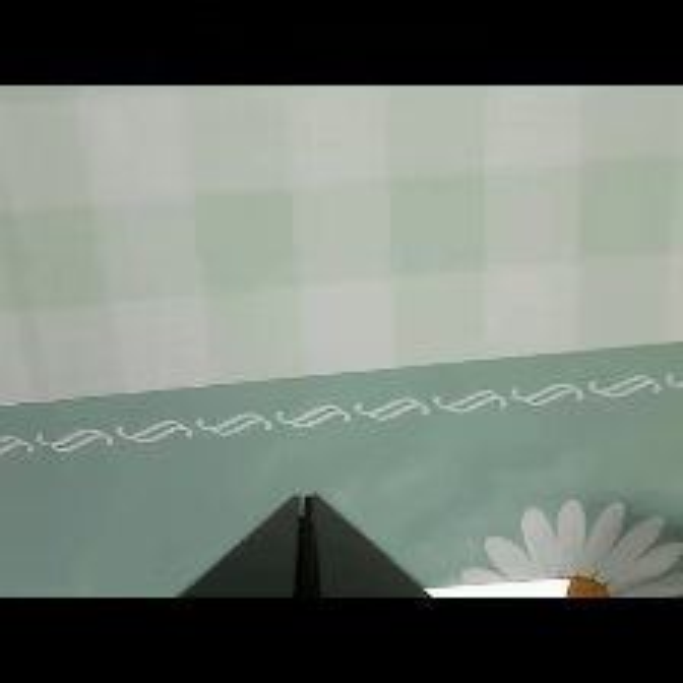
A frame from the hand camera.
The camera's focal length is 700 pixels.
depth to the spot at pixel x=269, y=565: 145 mm
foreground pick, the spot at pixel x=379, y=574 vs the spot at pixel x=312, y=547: The spot at pixel x=379, y=574
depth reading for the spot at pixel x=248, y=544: 158 mm
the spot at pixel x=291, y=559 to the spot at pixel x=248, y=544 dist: 10 mm
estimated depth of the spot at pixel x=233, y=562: 148 mm
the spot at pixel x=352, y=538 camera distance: 161 mm
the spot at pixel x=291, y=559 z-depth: 158 mm
